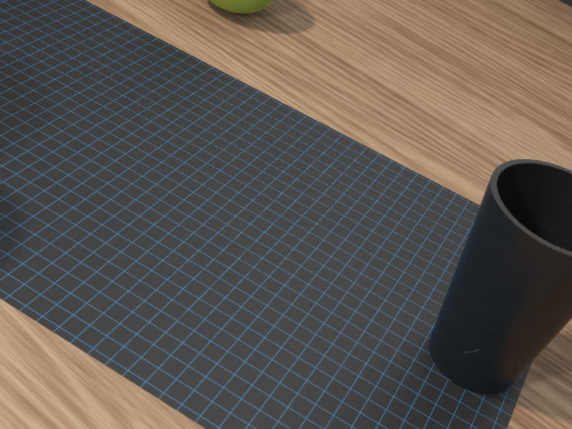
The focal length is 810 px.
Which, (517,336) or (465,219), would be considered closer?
(517,336)

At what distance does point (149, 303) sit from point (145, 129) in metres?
0.144

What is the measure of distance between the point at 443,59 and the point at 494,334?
0.365 m

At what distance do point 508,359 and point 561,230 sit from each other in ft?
0.225

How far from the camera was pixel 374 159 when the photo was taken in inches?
21.24

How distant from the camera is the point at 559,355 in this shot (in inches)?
17.30

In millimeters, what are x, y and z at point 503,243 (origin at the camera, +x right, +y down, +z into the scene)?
(93, 12, 346)

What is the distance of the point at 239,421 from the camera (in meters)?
0.355

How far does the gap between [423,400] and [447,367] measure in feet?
0.075

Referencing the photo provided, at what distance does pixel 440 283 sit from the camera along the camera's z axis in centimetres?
46.0

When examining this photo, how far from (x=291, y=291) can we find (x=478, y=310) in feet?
0.332

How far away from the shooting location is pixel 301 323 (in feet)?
1.343

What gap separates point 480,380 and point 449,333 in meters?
0.028

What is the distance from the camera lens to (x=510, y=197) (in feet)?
1.272

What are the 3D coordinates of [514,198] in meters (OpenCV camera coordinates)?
(0.111, -0.008, 0.390)

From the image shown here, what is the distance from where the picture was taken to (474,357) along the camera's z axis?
0.387m

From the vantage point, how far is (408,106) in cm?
60.6

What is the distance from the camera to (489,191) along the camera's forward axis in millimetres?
354

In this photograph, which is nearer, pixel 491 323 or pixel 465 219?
pixel 491 323

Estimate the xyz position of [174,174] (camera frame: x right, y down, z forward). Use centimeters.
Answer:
(-6.5, -2.3, 47.4)
